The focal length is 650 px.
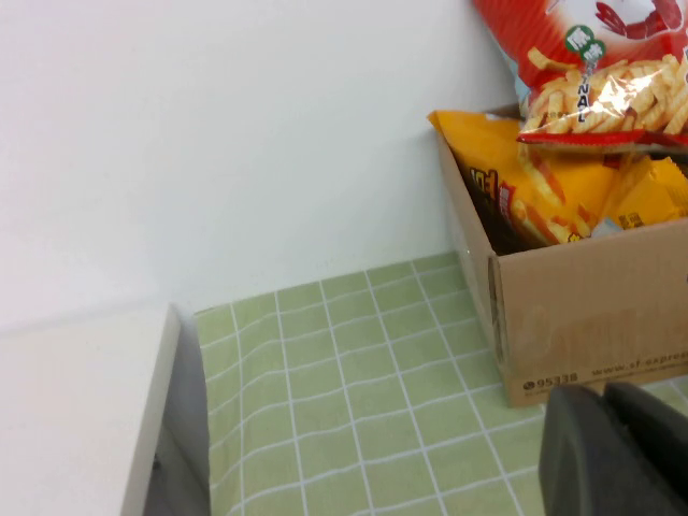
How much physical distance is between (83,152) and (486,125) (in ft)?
1.22

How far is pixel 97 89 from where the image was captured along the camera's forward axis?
0.58 metres

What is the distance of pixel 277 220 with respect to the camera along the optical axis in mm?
683

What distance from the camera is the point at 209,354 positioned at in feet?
2.29

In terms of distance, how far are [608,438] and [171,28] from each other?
0.55 meters

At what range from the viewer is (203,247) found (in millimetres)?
695

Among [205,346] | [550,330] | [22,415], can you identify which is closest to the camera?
[550,330]

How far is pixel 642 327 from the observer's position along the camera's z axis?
0.48 meters

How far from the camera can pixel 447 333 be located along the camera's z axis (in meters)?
0.63

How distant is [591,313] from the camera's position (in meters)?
0.46

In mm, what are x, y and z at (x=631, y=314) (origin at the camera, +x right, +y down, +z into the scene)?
(207, 34, 467)

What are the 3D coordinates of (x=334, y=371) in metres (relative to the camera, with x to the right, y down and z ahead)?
(-0.006, 0.099, 0.616)

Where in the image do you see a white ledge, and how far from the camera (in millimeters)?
[75, 409], 617 millimeters

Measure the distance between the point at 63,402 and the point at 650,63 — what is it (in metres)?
0.57

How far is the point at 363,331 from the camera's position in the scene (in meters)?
0.66

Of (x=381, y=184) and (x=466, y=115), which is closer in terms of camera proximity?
(x=466, y=115)

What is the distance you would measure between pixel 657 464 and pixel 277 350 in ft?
1.91
